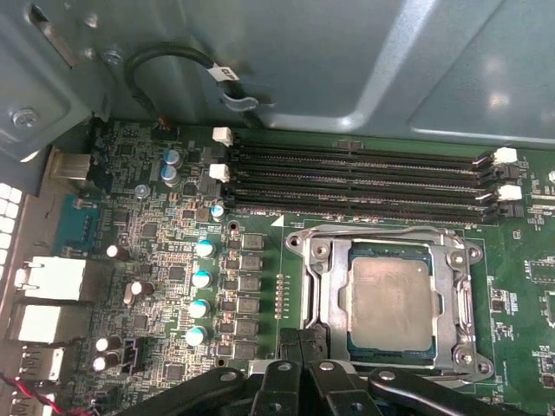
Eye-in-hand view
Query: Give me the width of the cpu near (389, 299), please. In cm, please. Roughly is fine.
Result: ~4 cm
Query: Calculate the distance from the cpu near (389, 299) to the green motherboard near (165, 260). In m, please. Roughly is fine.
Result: ~0.11 m
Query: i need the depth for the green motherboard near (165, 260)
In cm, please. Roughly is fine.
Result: ~17 cm
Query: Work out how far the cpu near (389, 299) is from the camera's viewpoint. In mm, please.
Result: ~164 mm
